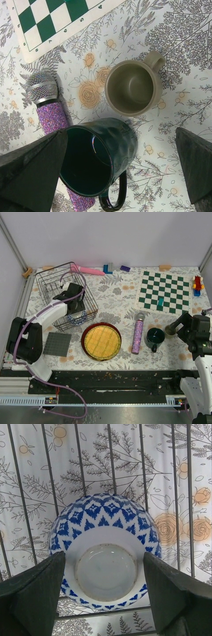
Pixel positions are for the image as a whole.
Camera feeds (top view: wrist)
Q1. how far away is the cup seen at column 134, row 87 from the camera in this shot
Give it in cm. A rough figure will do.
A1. Around 27 cm

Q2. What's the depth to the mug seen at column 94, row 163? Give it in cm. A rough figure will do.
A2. Around 30 cm

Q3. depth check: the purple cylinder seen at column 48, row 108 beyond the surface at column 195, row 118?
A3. Yes

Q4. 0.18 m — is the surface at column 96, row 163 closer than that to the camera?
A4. No

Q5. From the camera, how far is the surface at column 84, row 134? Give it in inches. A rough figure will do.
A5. Around 11 in

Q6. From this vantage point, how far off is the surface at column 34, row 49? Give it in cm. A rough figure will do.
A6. Around 37 cm

